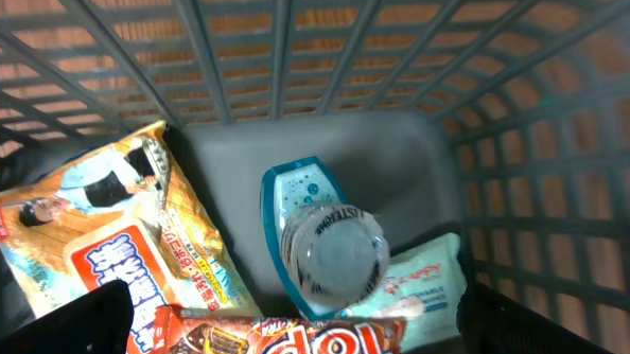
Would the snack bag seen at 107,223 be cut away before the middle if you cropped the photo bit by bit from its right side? No.
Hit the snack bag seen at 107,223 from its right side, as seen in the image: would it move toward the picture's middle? No.
